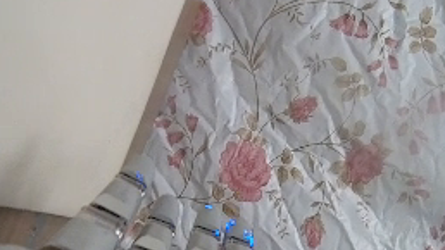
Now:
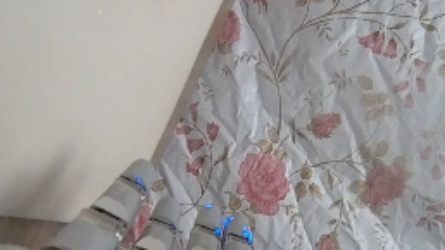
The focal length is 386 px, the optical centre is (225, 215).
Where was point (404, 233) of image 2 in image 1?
[386, 210]
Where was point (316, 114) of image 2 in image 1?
[293, 99]
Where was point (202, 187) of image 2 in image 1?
[185, 178]
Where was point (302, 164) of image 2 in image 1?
[282, 149]
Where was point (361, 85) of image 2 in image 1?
[335, 67]
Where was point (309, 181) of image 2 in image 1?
[290, 166]
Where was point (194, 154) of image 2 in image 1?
[174, 147]
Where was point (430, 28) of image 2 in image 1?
[399, 6]
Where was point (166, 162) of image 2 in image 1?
[148, 156]
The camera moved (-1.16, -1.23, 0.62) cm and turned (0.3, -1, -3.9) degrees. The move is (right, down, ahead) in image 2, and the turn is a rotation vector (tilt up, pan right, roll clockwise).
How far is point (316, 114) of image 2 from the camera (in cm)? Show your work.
In image 1: (293, 99)
Lens distortion: small, but non-square pixels can throw off triangulation
Depth: about 55.4 cm
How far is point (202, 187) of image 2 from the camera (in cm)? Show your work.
In image 1: (185, 178)
Lens distortion: small
Without the rotation = (185, 178) rotated by (-0.3, 1, 3.9) degrees = (194, 178)
Disparity in y = 178 - 187 = -9 px, too small to triangulate
Depth: about 54.9 cm
